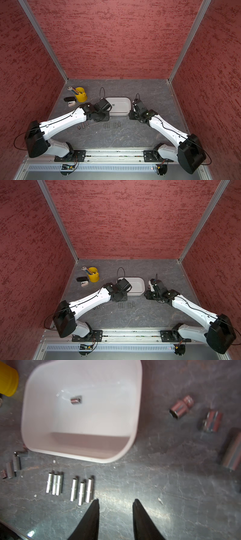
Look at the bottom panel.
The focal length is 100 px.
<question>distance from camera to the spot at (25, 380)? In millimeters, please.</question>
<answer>about 311 millimetres</answer>
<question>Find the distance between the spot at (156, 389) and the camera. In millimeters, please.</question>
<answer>about 189 millimetres</answer>
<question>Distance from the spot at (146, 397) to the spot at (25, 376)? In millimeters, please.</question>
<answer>about 407 millimetres</answer>
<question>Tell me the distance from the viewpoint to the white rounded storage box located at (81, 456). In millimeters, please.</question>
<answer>about 156 millimetres</answer>
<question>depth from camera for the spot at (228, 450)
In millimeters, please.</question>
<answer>about 151 millimetres</answer>
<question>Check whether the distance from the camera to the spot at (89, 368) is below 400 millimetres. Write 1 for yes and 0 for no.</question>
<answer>1</answer>
